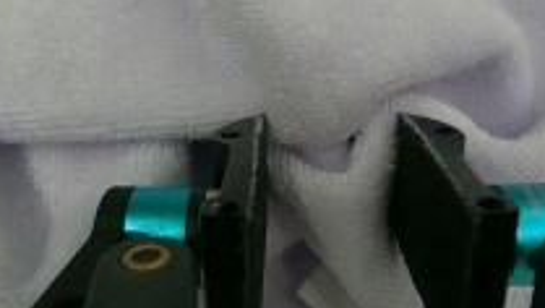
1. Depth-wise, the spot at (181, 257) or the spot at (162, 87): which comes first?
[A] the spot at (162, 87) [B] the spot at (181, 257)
[B] the spot at (181, 257)
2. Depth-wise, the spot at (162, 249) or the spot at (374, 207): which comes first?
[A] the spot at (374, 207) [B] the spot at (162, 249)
[B] the spot at (162, 249)
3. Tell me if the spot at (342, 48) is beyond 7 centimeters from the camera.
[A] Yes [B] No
[A] Yes
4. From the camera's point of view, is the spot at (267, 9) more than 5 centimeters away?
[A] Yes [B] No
[A] Yes
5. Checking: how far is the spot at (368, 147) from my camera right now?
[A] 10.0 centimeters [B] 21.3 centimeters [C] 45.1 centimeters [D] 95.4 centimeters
[A] 10.0 centimeters
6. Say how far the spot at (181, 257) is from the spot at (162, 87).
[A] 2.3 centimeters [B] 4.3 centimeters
[B] 4.3 centimeters
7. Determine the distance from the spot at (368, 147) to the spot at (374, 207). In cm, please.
1.1 centimeters
